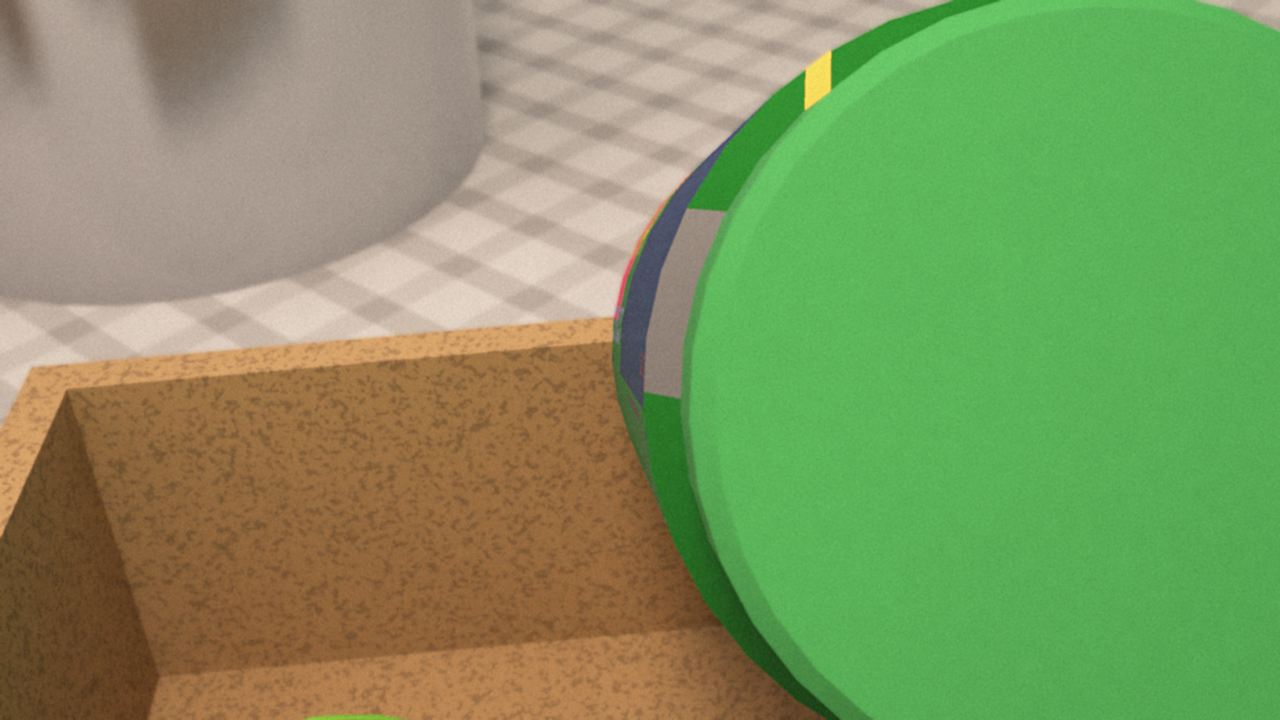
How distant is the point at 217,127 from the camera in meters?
0.43

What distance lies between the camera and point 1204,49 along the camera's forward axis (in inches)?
5.27

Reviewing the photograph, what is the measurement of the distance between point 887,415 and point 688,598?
0.19 meters

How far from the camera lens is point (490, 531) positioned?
0.30 metres

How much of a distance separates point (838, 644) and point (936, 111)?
4.7 cm

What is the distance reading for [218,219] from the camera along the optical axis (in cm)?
44.3

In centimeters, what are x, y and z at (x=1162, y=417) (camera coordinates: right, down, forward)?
(4.6, 0.5, 13.5)

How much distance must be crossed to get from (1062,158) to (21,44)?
346 millimetres

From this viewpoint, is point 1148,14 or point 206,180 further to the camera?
point 206,180

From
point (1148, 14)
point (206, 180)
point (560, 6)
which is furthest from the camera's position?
point (560, 6)

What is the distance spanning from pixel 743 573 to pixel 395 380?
0.516 ft

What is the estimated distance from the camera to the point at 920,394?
0.13 m

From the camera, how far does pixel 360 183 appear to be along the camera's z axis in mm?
462

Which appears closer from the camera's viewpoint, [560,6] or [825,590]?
[825,590]

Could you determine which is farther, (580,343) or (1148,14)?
(580,343)

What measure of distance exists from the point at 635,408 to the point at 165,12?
0.28m

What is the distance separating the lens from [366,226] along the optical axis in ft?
1.54

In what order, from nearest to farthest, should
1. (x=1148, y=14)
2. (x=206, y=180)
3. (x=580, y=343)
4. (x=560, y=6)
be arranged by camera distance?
1. (x=1148, y=14)
2. (x=580, y=343)
3. (x=206, y=180)
4. (x=560, y=6)

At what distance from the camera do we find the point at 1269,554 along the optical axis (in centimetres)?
13.6

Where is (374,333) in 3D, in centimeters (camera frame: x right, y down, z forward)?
(-7.4, -0.7, 43.2)

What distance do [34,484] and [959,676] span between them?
0.589 feet

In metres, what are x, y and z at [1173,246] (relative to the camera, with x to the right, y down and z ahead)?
(0.047, -0.010, 0.135)

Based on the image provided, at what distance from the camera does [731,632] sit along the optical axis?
15.4 cm
